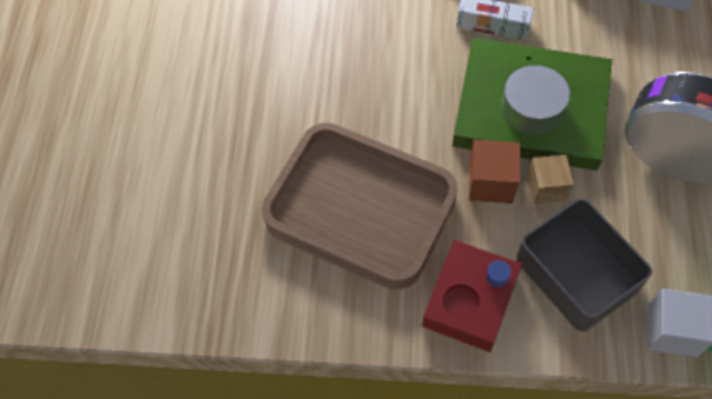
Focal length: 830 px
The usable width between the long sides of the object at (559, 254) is 0.06 m.
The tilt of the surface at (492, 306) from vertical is 90 deg.
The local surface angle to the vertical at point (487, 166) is 90 deg.
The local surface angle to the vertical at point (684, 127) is 0 deg.
